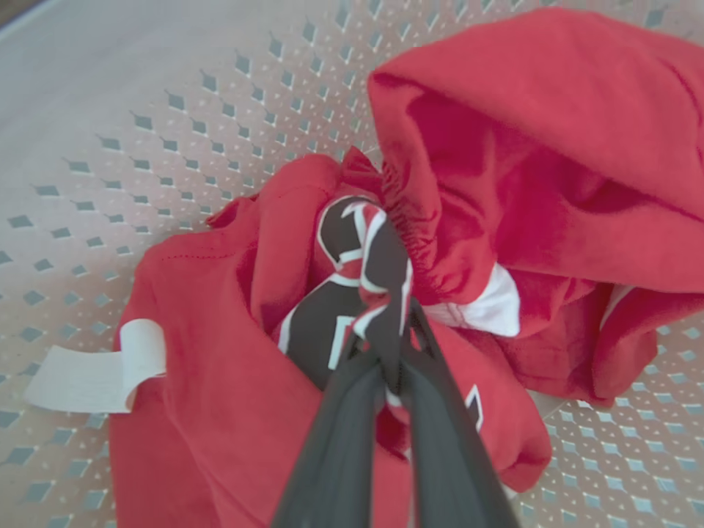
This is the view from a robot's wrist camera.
depth to the surface at (26, 122):
12 cm
measured distance the surface at (26, 122) to the surface at (88, 170):
3 cm
distance between the surface at (17, 264) and the surface at (316, 111):
15 cm
